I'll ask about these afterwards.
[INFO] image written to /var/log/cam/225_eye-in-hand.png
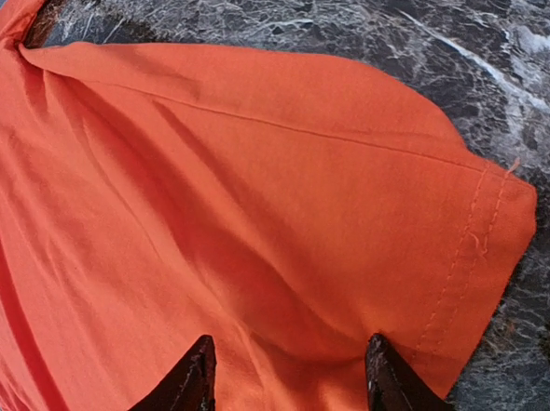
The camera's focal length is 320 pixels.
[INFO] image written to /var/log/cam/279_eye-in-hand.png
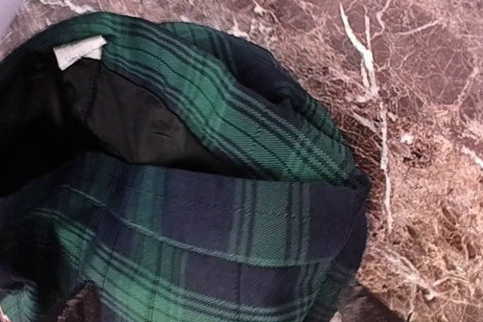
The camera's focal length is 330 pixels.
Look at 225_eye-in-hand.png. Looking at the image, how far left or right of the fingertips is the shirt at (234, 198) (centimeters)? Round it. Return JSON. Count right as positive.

{"right_cm": -2}

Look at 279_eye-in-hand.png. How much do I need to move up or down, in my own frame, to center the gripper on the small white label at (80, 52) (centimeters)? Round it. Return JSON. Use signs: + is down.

{"down_cm": -5}

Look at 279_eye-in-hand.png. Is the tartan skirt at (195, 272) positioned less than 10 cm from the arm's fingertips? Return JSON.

{"value": true}

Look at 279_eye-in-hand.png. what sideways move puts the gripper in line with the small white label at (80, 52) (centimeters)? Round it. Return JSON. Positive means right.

{"right_cm": -10}

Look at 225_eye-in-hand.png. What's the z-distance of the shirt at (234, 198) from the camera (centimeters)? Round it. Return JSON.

{"value_cm": 11}

